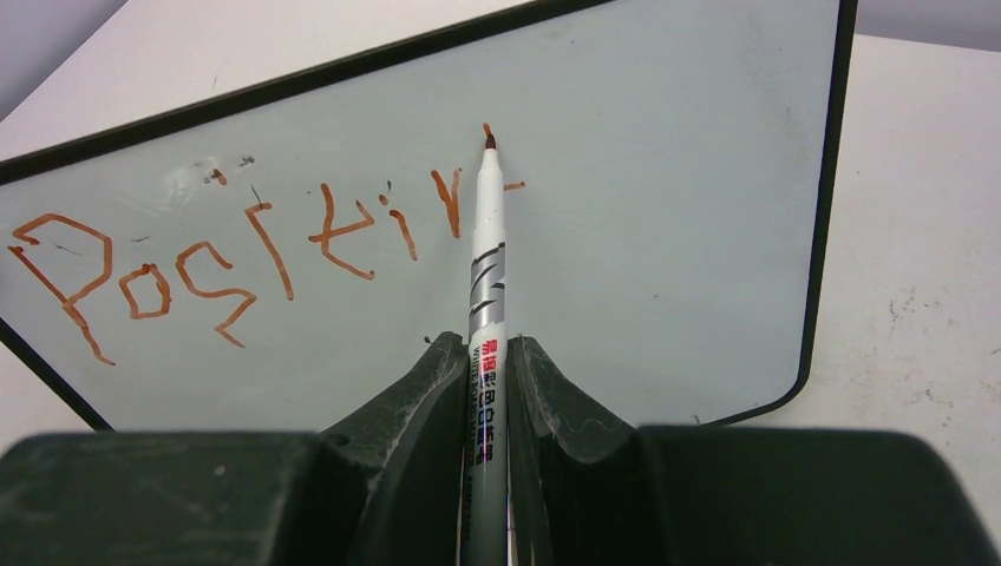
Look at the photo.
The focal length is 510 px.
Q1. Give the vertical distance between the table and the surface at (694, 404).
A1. ~38 millimetres

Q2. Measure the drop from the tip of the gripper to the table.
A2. ~157 millimetres

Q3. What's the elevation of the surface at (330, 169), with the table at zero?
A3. ~180 millimetres

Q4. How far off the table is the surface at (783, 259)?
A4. ~106 millimetres

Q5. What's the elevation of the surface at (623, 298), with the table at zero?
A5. ~108 millimetres

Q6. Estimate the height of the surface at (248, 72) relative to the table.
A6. ~0 millimetres

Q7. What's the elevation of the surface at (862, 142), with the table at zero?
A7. ~0 millimetres

